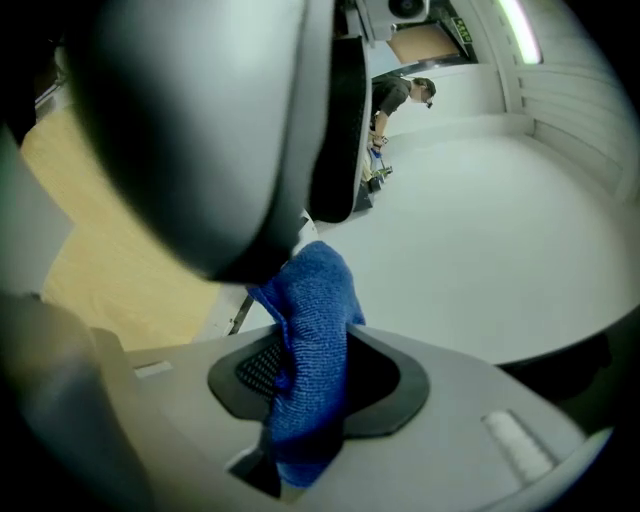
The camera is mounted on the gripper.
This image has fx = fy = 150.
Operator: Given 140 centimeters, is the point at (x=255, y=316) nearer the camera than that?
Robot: yep
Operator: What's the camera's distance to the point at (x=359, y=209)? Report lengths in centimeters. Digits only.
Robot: 101.2
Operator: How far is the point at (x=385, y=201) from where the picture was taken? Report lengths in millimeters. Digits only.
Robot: 971
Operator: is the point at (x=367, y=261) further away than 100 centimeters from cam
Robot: nope
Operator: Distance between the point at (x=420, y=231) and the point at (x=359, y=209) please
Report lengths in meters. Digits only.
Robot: 0.441
